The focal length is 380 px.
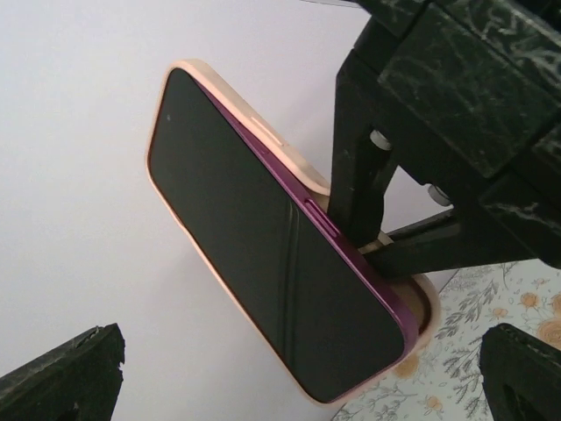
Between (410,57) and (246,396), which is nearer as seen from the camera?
(410,57)

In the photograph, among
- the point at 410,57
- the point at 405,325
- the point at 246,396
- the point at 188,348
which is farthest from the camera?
the point at 246,396

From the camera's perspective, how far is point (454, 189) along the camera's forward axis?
8.7 cm

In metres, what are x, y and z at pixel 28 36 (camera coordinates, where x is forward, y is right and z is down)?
(0.345, -0.226, -0.157)

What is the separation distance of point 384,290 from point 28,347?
0.390 m

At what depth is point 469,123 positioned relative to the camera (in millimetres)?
63

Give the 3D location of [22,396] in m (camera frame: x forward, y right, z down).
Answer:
(0.064, -0.043, 0.031)

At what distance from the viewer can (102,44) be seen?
36.2cm

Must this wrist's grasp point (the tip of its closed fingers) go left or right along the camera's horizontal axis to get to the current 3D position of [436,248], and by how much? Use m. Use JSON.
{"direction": "right", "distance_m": 0.039}

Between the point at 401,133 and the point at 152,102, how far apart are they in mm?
341

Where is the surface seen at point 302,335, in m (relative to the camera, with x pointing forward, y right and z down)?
(0.151, 0.009, 0.050)

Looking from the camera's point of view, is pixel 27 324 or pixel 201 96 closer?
pixel 201 96

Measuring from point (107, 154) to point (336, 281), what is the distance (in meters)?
0.316

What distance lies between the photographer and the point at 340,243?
0.128 m

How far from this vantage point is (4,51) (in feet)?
1.121

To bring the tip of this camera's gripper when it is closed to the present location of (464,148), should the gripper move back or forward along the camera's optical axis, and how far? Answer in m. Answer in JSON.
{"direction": "back", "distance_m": 0.028}

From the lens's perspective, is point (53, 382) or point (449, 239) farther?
point (449, 239)

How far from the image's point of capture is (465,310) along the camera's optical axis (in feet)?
1.618

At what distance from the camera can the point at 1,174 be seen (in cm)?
35.1

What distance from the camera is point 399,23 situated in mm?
64

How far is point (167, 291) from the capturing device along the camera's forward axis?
1.336ft

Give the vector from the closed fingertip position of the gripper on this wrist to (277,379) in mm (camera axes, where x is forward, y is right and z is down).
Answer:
(381, -8, 178)

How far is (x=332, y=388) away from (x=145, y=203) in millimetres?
297

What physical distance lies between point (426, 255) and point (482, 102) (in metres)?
0.059

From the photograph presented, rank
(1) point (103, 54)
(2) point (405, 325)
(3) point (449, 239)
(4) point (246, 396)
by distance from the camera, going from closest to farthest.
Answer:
1. (3) point (449, 239)
2. (2) point (405, 325)
3. (1) point (103, 54)
4. (4) point (246, 396)

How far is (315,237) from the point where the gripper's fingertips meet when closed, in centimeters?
4.4

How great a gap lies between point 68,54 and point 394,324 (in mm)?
377
